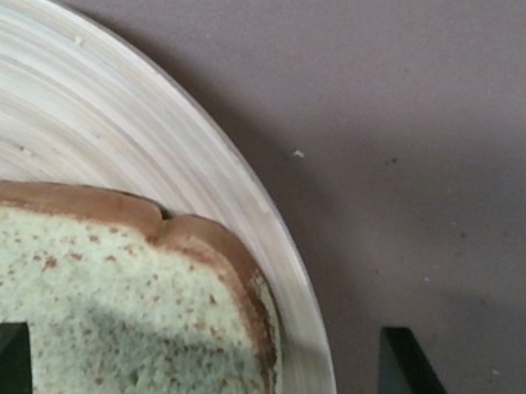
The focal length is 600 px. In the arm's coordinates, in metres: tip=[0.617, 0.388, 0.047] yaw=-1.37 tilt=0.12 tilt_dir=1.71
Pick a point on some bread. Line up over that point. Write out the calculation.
Bread: at (147, 308)
Going straight down, the gripper lands at: (210, 338)
Gap right in the image ≈ -0.018 m
Gap up in the image ≈ 0.007 m
Image right, in the arm's axes = (cos(yaw), sin(yaw)) = (cos(-1.37), sin(-1.37)) = (0.199, -0.980)
Image up, in the arm's axes = (-sin(yaw), cos(yaw)) = (0.980, 0.199)
Move = gap right × image right + gap up × image up = -0.018 × (0.199, -0.980) + 0.007 × (0.980, 0.199) = (0.003, 0.019) m
Target = tip + move = (0.617, 0.388) + (0.003, 0.019) = (0.620, 0.407) m
Length of the move = √(0.003² + 0.019²) = 0.019 m
Lined up to begin with (within 0.02 m)? 0.019 < 0.02, so yes
